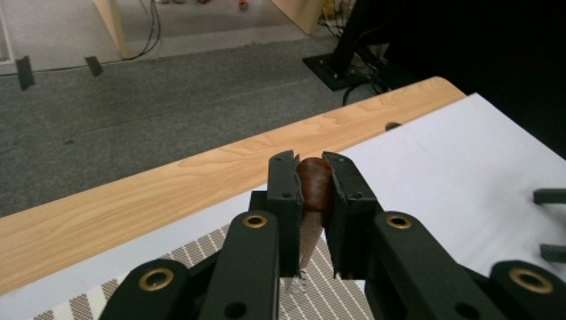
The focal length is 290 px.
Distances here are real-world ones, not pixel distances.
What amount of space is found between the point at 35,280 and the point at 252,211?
283 mm

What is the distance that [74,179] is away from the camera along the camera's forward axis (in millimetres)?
989

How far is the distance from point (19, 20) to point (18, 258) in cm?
169.3

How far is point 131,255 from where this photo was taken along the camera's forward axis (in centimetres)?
25.7

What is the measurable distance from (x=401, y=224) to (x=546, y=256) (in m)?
0.415

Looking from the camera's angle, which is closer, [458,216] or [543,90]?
[458,216]

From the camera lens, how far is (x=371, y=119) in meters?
0.487

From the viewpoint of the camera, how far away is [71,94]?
120.4 cm

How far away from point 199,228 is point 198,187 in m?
0.065

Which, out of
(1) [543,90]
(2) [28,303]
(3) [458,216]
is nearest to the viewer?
(2) [28,303]

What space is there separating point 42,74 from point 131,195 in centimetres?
132.9

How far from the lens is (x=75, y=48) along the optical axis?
136.8 cm

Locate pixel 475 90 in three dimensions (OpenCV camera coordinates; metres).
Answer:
(0.797, -0.291, 1.190)

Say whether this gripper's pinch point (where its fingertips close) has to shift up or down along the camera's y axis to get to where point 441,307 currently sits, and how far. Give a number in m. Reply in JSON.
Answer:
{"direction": "down", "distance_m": 0.017}

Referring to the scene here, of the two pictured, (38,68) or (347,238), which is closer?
(347,238)

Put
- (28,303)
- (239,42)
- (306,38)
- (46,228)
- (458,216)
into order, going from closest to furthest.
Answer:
1. (28,303)
2. (46,228)
3. (458,216)
4. (239,42)
5. (306,38)

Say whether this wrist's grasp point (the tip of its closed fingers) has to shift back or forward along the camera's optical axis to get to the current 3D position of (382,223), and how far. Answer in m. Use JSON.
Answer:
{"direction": "back", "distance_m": 0.042}

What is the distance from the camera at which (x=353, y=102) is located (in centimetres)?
160.7

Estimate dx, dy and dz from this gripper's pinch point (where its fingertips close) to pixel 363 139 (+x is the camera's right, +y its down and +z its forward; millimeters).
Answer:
(116, -40, 338)

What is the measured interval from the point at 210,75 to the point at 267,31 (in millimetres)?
625

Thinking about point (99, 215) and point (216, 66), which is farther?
point (216, 66)

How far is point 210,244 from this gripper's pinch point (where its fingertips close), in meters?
0.197

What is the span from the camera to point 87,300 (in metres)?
0.229

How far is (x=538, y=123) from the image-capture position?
3.413 ft

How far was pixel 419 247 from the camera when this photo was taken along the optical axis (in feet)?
0.205

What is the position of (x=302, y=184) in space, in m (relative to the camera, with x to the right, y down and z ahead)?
(0.006, 0.008, 0.093)

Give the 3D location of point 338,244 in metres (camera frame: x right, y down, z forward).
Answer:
(0.016, 0.024, 0.083)
